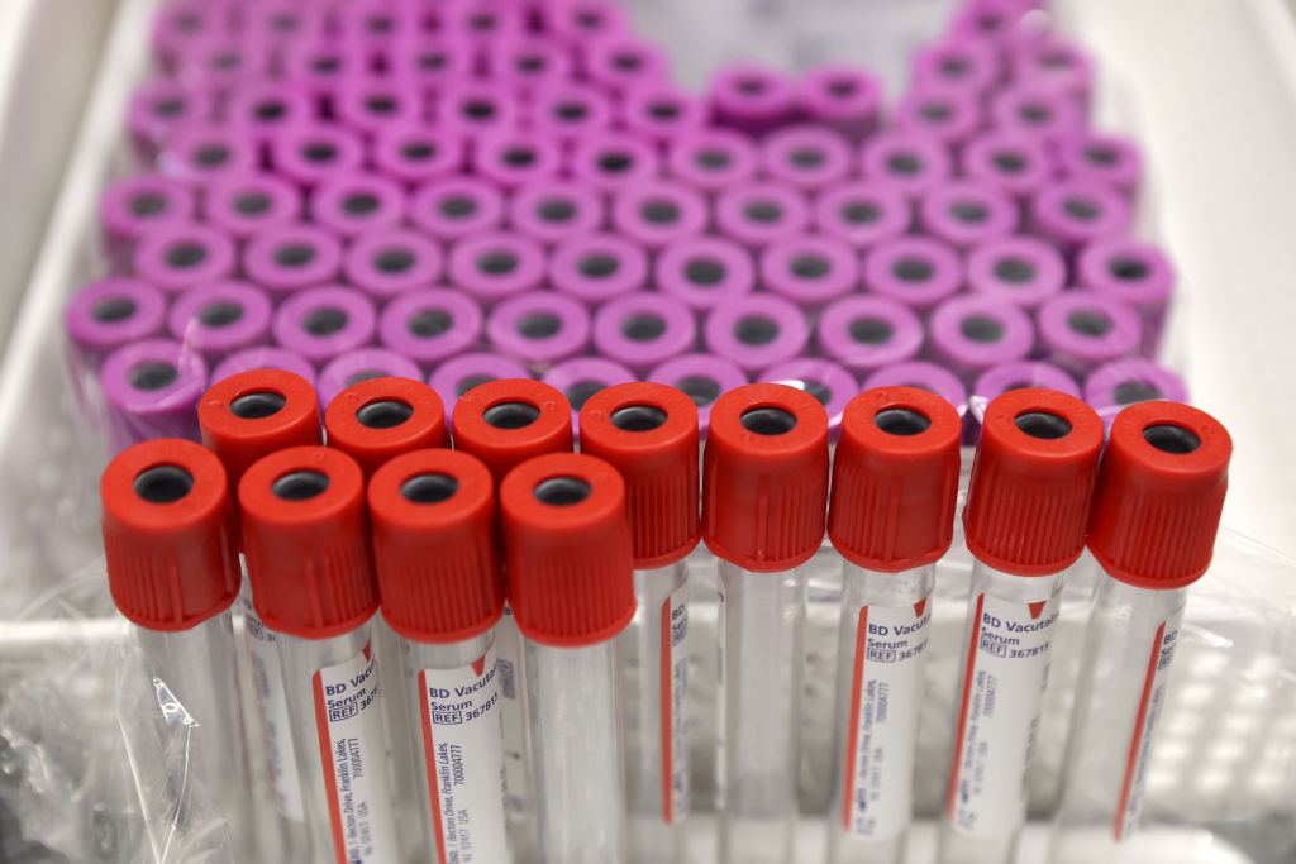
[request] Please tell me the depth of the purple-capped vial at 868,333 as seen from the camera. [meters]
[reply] 0.348 m
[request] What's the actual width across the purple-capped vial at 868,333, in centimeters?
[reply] 1.7 cm
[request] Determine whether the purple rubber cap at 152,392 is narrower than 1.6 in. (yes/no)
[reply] yes
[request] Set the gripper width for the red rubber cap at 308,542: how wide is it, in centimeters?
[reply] 1.6 cm
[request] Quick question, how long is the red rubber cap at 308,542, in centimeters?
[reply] 2.4 cm
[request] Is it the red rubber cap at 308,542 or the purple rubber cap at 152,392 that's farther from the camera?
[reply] the purple rubber cap
